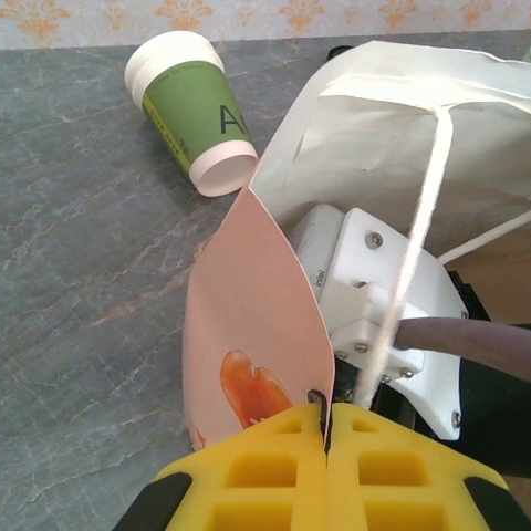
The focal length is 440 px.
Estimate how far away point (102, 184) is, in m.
0.39
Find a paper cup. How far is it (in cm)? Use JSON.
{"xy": [175, 76], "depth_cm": 36.7}
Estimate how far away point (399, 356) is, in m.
0.12
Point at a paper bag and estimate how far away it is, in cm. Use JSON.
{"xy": [352, 144], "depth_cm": 13.1}
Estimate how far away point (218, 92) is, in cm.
37.5
